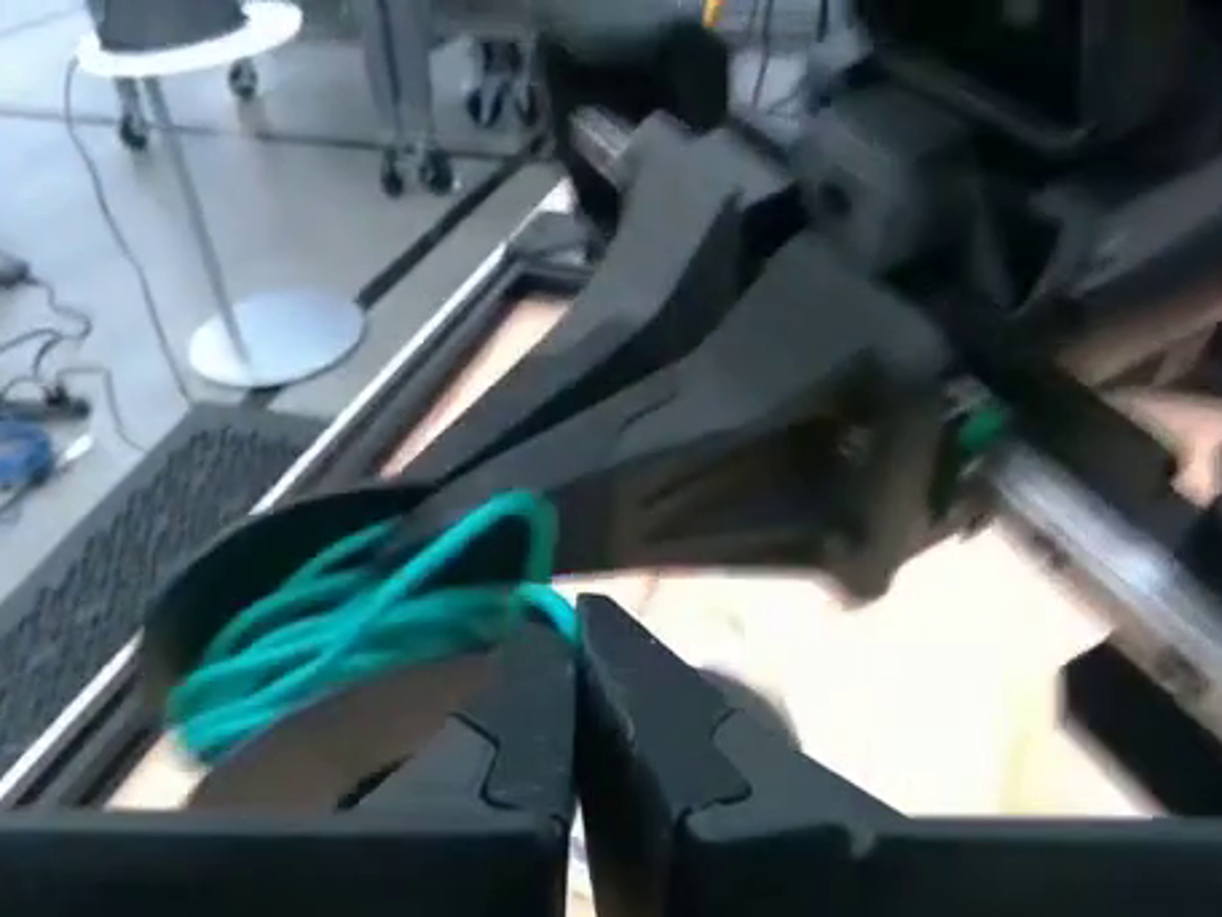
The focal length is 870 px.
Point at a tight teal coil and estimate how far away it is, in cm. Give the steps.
Position in the image: (347, 626)
Edge pixels: (189, 677), (553, 555)
Span in the image = √((553 - 189)² + (677 - 555)²) = 384 px
True span ≈ 5.5 cm
Distance = focal length · true span / span in the image = 870 · 5.5 / 384 = 12.5 cm
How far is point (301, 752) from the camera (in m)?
0.12
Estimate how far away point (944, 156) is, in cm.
12.5
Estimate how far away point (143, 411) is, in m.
1.81
